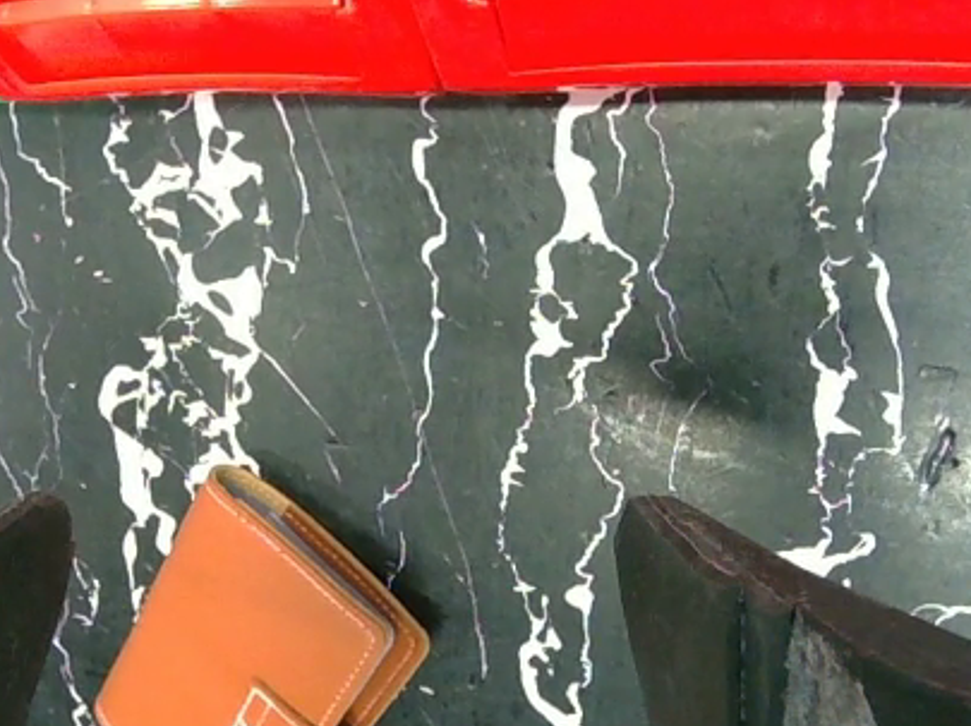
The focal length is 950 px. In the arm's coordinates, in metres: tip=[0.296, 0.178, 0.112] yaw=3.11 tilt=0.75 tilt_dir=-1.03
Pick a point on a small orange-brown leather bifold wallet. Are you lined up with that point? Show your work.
Small orange-brown leather bifold wallet: pixel (260, 667)
Spot straight below the gripper: (526, 382)
Offset right in the picture ≈ -0.067 m
Offset up in the picture ≈ -0.086 m
Picture right, in the arm's axes = (cos(yaw), sin(yaw)) = (cos(3.11), sin(3.11)) = (-1.000, 0.032)
Picture up, in the arm's axes = (-sin(yaw), cos(yaw)) = (-0.032, -1.000)
Move = offset right · picture right + offset up · picture up = -0.067 · (-1.000, 0.032) + (-0.086) · (-0.032, -1.000) = (0.070, 0.084) m
Goal = tip + move = (0.296, 0.178) + (0.070, 0.084) = (0.366, 0.262) m
Distance to move = √(0.070² + 0.084²) = 0.109 m
Lined up (within 0.02 m)? 0.109 ≥ 0.02, so no
